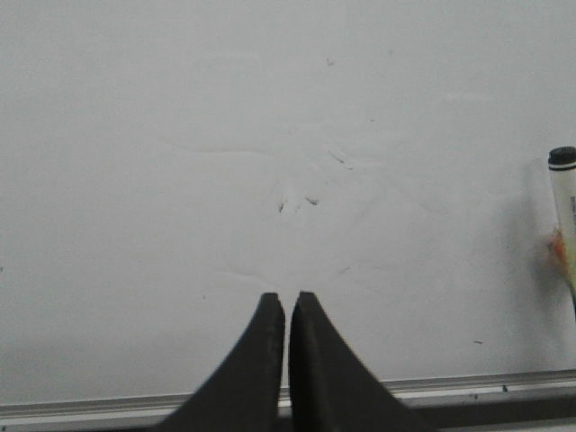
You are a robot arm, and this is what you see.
Next: depth of the spot at <103, 258> minus depth of the spot at <291, 390>.
14 centimeters
Next: depth of the spot at <397, 327> minus depth of the spot at <59, 82>.
6 centimeters
Say the depth of the spot at <122, 267>.
24 centimeters
What's the camera depth reading for the spot at <337, 244>?
25 centimeters
Checking: how far is the spot at <93, 265> from my camera right now?
24 centimeters
distance from the spot at <291, 390> to the spot at <93, 265>?
17 centimeters
How far does the spot at <59, 82> sit from the spot at <103, 258>?
9 centimeters
